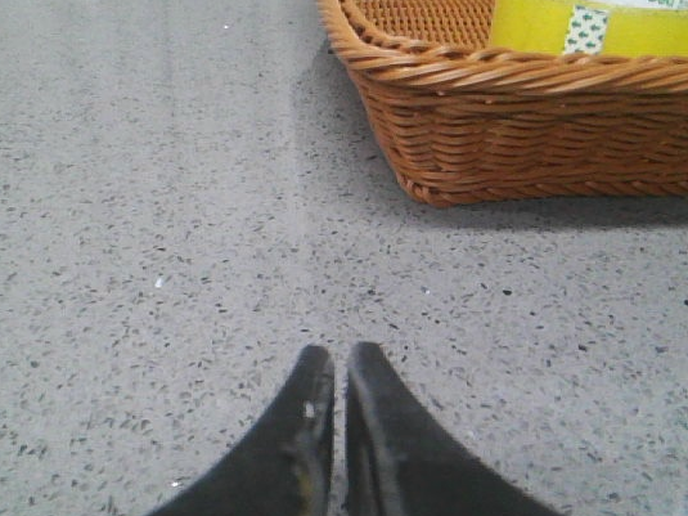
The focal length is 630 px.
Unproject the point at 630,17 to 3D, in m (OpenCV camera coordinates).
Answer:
(0.112, -0.094, 0.248)

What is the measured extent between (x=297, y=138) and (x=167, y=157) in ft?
0.196

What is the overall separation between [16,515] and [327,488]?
0.351 feet

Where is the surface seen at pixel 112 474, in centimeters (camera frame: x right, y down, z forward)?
(-5.4, 5.0, 15.0)

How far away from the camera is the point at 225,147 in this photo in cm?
28.3

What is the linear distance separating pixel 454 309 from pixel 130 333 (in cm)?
9.9

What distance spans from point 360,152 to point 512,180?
0.075 meters

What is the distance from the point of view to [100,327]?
18.8 cm

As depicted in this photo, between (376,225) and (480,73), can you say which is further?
(376,225)

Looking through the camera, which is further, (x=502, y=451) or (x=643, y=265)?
(x=643, y=265)

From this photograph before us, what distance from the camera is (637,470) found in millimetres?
157

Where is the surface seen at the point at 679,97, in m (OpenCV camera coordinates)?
(0.107, -0.052, 0.204)

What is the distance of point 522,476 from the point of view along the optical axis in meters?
0.154

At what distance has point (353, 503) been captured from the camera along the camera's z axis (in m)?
0.101

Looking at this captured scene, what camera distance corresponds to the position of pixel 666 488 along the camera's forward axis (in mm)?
153

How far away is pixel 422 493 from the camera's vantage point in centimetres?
6.7

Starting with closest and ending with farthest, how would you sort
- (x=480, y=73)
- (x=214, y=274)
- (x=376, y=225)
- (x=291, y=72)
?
(x=480, y=73)
(x=214, y=274)
(x=376, y=225)
(x=291, y=72)

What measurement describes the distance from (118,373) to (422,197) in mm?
129

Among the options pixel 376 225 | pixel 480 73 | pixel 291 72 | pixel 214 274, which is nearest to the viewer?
pixel 480 73

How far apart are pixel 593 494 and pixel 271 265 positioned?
11.6cm

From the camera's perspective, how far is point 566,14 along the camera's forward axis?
258 mm

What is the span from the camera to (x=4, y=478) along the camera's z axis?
14.8 cm

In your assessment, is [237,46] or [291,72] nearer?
[291,72]
